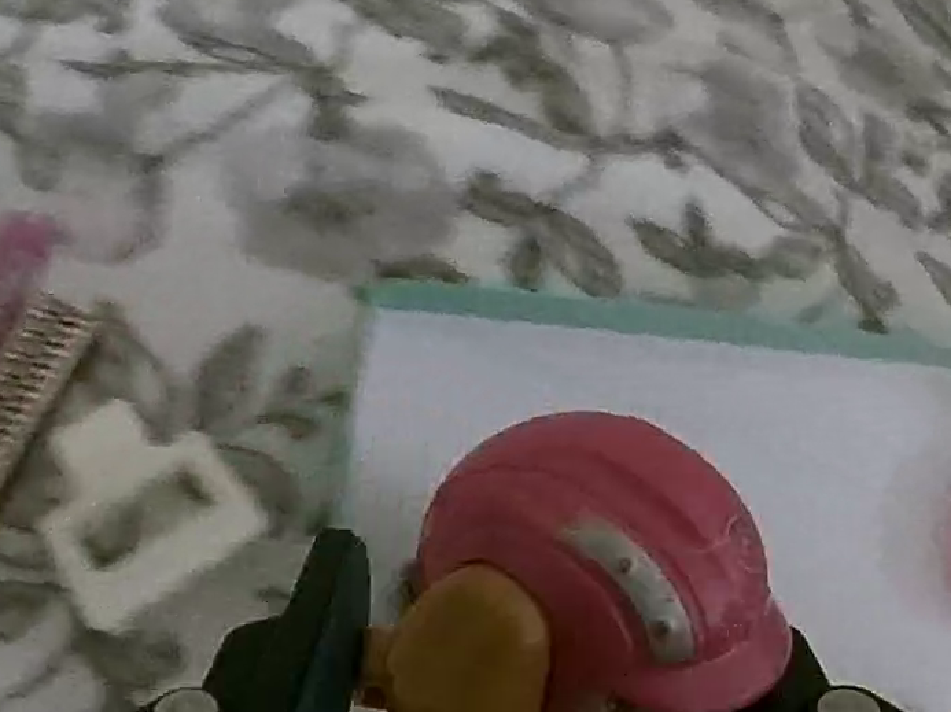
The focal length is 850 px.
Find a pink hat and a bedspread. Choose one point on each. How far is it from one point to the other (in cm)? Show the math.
Pink hat: at (642, 561), depth ~ 8.6 cm
Bedspread: at (291, 36), depth ~ 28.6 cm
Difference in the image plane ~ 16.2 cm
Depth difference = 28.6 - 8.6 = 20.0 cm
Distance = sqrt(difference in the image plane**2 + depth difference**2) = sqrt(16.2**2 + 20.0**2) = 25.7 cm
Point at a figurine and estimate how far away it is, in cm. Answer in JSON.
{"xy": [589, 611], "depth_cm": 8.8}
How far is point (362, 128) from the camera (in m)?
0.27
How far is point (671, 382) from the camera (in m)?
0.27
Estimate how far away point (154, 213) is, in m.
0.25
